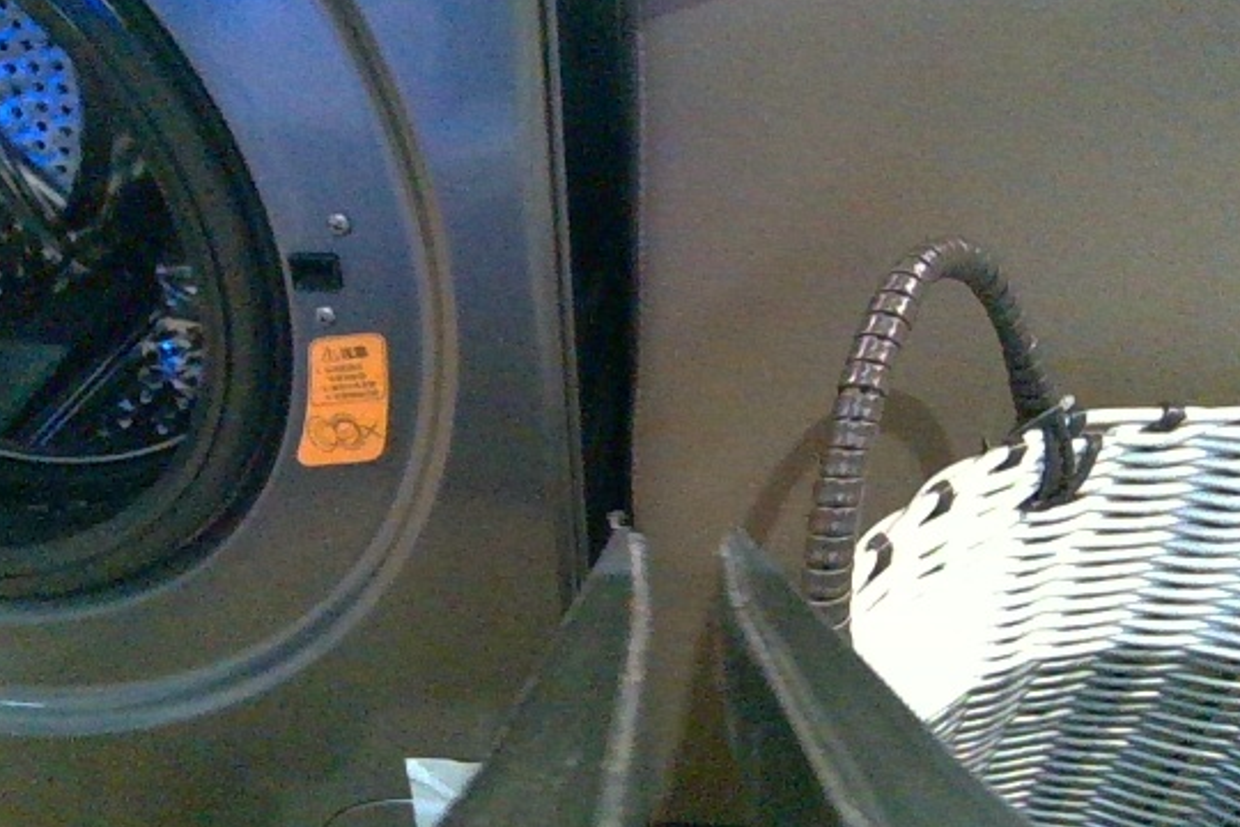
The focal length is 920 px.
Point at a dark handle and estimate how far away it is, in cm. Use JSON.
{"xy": [882, 322], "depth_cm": 21.6}
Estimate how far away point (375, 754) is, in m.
0.068
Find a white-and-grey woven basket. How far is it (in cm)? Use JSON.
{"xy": [1130, 614], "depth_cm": 35.1}
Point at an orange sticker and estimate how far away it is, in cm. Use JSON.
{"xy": [345, 396], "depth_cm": 35.4}
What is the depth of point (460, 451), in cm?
36.0
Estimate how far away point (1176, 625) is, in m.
0.353
